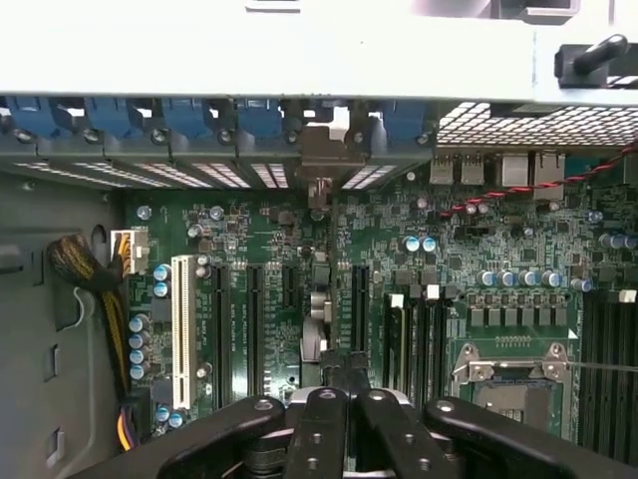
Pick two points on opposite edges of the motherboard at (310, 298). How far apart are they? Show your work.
True size ≈ 27.5 cm
Edge pixels: (128, 296), (584, 303)
Size in the image = sqrt((584 - 128)^2 + (303 - 296)^2) = 456 px
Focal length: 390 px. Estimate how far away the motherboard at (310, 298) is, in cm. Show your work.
Depth = focal length * true size / size in the image = 390 * 27.5 / 456 = 23.5 cm
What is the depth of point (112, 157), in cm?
12.0
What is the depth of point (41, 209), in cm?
16.2
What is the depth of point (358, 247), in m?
0.232
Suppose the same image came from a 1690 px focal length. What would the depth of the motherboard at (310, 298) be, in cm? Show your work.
Depth = focal length * true size / size in the image = 1690 * 27.5 / 456 = 101.9 cm
